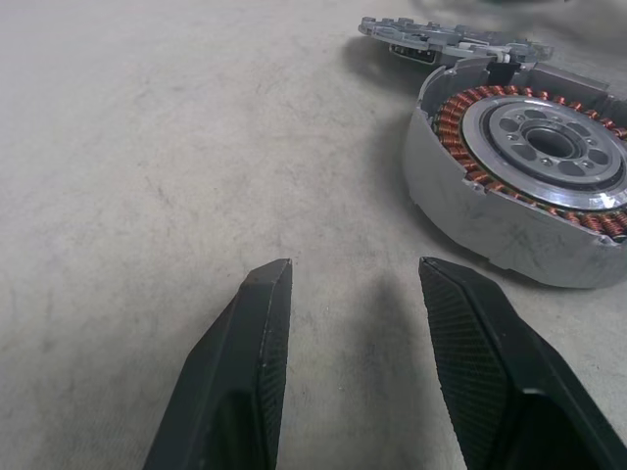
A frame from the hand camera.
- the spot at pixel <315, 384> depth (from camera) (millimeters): 76
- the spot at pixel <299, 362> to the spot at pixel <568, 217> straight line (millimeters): 67
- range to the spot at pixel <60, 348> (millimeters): 81
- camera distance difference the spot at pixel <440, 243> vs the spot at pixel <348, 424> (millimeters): 27
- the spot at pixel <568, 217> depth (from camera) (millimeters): 86
